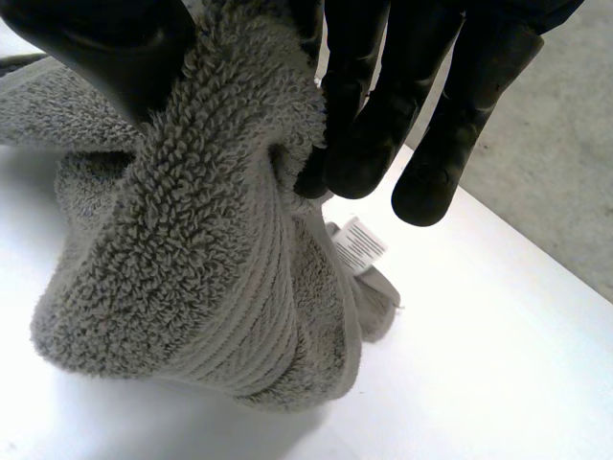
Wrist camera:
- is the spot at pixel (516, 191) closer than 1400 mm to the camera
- yes
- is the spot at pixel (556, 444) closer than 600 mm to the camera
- yes
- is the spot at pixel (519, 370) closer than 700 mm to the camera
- yes
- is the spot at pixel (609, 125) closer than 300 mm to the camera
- no
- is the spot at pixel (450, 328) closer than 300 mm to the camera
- no
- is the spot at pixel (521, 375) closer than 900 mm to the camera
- yes
